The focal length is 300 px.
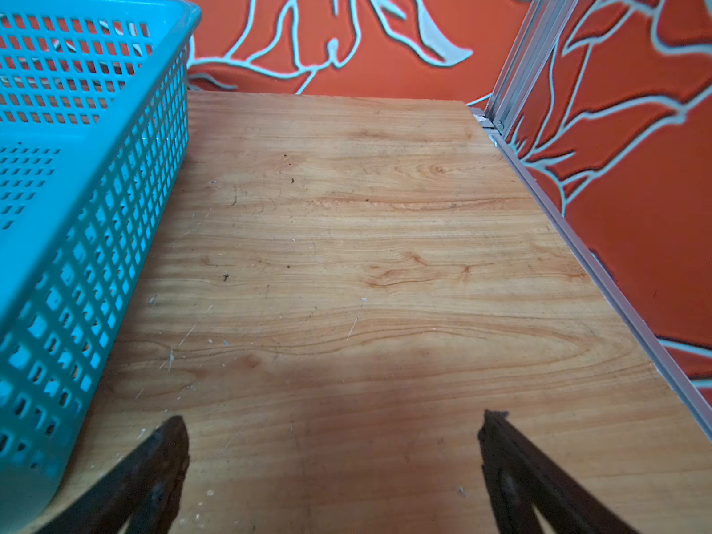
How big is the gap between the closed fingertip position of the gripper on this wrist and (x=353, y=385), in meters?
0.083

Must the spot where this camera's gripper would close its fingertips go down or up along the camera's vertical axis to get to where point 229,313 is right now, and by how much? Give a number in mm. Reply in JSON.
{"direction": "up", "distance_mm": 20}

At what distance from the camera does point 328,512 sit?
141 millimetres

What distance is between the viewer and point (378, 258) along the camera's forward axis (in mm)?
236

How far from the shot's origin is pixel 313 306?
20.3 centimetres

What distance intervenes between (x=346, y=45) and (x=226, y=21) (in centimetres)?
14.7

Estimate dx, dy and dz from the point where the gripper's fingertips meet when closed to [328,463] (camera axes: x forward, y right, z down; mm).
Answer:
(57, -6, 44)

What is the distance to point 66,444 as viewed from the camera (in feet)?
0.412

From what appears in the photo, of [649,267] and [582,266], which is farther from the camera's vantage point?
[649,267]

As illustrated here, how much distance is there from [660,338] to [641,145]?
0.544 feet

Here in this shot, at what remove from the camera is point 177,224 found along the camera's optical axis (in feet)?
0.736

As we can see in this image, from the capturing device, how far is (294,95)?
0.381m

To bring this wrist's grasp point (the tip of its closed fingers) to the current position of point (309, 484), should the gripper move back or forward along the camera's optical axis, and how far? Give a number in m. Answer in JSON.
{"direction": "forward", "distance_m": 0.050}

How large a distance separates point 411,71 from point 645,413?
0.410 meters

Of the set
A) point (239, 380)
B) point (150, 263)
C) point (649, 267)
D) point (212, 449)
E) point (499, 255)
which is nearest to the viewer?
point (212, 449)

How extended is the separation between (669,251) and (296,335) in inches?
12.85

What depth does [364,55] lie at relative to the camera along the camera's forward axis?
0.388 m

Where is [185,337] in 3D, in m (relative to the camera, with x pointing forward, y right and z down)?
(0.175, -0.104, 0.040)

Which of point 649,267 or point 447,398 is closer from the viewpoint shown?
point 447,398

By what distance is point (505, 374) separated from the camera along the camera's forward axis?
0.643 ft

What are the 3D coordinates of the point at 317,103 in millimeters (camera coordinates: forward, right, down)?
(375, -50, -197)

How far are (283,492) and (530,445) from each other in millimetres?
115

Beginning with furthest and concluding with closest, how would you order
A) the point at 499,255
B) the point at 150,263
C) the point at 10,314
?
1. the point at 499,255
2. the point at 150,263
3. the point at 10,314

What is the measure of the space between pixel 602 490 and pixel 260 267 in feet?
0.748

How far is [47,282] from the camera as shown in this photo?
0.098m

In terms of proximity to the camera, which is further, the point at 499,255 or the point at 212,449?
the point at 499,255

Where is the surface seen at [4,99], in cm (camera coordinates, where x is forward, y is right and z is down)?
(24.2, -31.9, -14.2)
